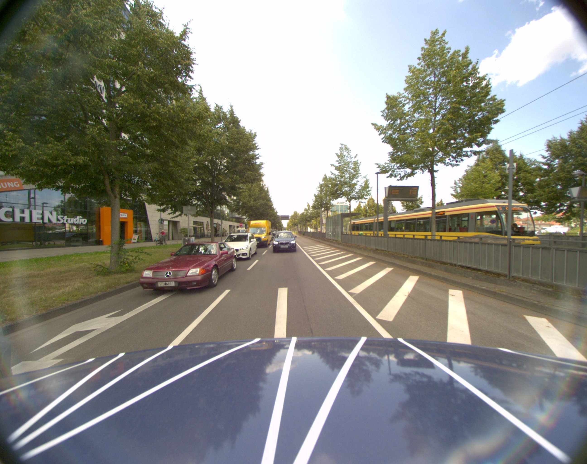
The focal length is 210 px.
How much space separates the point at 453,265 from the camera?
6324mm

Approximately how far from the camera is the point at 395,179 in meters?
9.53

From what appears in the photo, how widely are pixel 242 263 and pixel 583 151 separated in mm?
30023

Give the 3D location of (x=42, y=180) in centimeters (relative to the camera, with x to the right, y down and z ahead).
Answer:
(-728, -155, 596)

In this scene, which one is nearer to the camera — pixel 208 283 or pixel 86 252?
pixel 208 283

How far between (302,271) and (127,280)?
624cm

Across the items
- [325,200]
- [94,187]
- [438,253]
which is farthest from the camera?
[325,200]

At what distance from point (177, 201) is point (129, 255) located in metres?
11.5

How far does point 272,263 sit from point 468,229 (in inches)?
518

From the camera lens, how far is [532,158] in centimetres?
2549

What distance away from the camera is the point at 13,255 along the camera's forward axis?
1315 cm

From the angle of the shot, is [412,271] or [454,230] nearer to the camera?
[412,271]

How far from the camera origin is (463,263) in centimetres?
591

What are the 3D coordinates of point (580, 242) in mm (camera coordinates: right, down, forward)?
(16956, 458, 12246)

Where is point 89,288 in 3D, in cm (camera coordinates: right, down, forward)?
(-602, 158, 604)

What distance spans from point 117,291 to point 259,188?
31829mm

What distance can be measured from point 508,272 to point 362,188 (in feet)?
41.0

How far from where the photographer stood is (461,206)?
1408cm

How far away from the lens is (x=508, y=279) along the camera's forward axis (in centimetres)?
473

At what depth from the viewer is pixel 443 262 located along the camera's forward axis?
6.72 metres

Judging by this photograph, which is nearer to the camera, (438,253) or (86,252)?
(438,253)

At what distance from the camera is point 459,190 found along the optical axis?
1931cm

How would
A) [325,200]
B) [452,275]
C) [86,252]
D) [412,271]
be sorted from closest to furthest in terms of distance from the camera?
[452,275] → [412,271] → [86,252] → [325,200]
